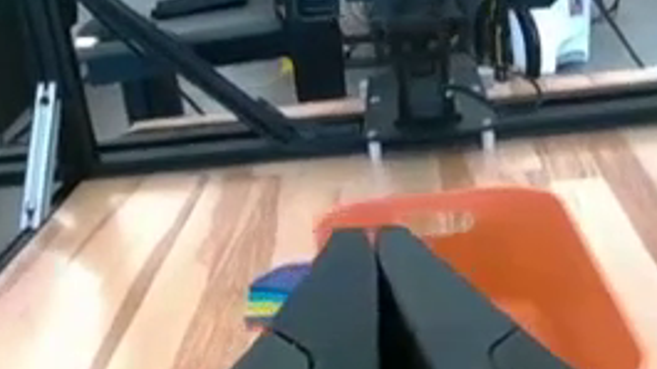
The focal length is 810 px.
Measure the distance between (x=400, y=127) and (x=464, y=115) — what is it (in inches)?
2.66

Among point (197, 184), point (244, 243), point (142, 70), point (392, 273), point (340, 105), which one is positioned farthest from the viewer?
point (142, 70)

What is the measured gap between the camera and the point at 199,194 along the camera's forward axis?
769mm

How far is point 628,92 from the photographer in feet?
2.809

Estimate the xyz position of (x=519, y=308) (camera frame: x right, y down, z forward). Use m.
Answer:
(0.117, 0.076, 0.510)

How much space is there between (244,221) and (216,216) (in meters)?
0.033

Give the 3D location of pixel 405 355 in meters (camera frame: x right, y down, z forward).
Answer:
(0.007, 0.016, 0.080)

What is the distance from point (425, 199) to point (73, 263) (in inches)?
12.53

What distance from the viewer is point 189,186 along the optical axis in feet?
2.602

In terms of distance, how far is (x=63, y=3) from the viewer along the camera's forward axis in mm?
779

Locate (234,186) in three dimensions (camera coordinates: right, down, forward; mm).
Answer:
(-93, 2, 779)

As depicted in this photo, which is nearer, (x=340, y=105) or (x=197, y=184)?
(x=197, y=184)

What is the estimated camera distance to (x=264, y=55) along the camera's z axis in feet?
4.020

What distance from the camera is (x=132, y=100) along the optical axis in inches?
42.96

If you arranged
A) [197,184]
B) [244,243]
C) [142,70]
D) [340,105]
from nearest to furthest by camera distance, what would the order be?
[244,243] → [197,184] → [340,105] → [142,70]

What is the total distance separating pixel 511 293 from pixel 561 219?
7.0 cm

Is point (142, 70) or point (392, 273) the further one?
point (142, 70)

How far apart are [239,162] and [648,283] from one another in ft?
1.424

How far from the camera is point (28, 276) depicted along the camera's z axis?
2.143ft

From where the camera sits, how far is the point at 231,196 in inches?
29.87

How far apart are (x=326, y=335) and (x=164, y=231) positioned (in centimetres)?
64.1

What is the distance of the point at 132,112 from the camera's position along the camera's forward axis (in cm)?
107.9
